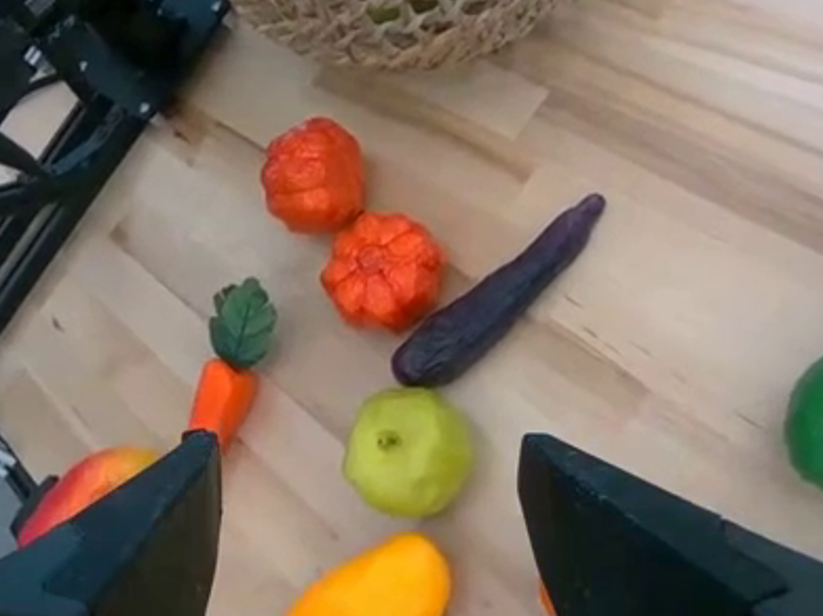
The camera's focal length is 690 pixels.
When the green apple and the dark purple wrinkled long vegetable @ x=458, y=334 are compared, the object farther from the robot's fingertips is the dark purple wrinkled long vegetable.
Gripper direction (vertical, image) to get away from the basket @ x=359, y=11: down.
